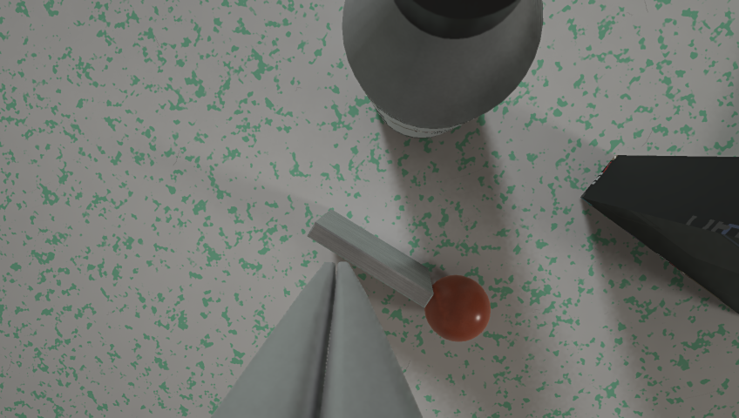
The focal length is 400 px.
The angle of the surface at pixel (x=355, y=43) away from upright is 27 deg.
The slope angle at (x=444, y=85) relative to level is 63 deg.
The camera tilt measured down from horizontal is 81 deg.
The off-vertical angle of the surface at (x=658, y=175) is 0 deg.
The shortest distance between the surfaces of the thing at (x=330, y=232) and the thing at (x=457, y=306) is 0.4 cm.
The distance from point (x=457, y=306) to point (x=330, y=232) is 8.2 cm.
